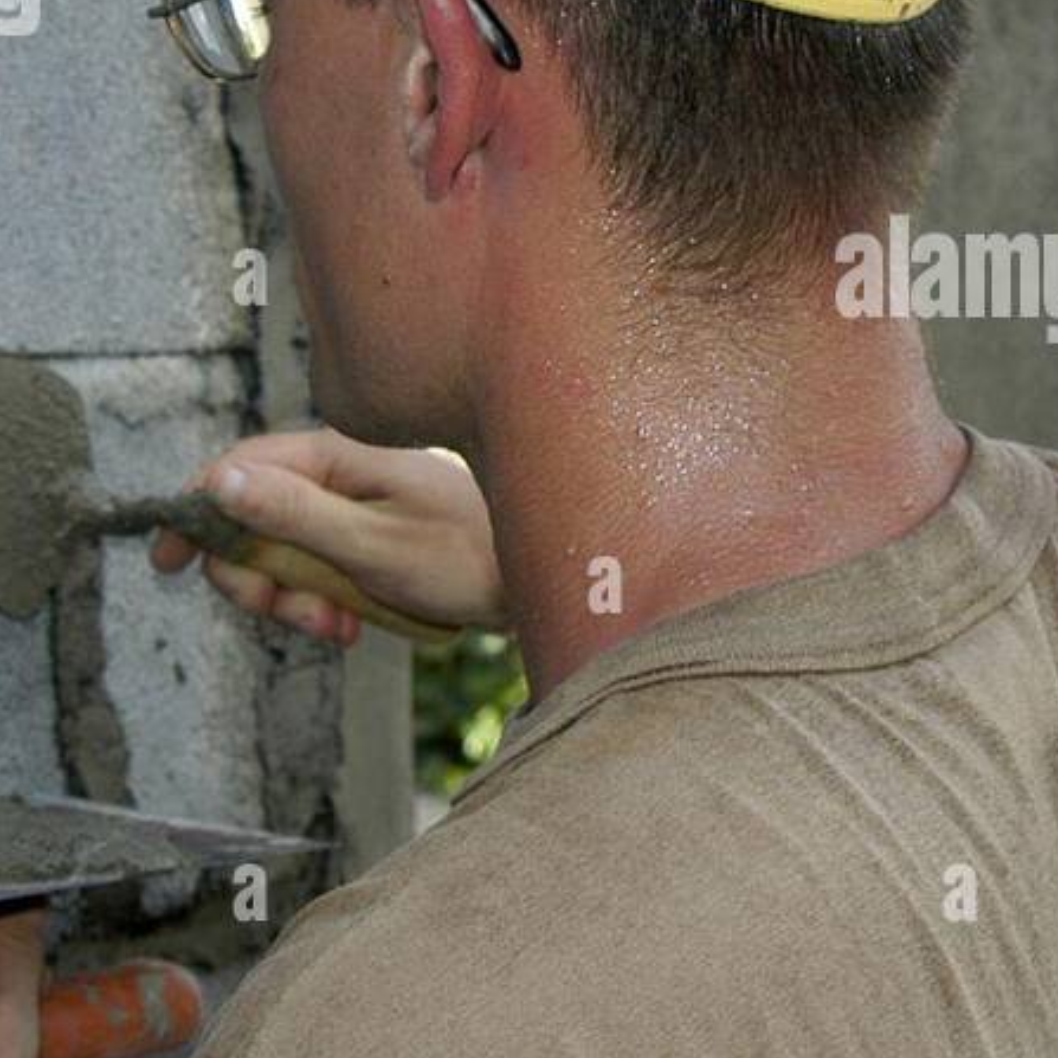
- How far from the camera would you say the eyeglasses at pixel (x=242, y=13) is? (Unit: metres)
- 1.469 metres
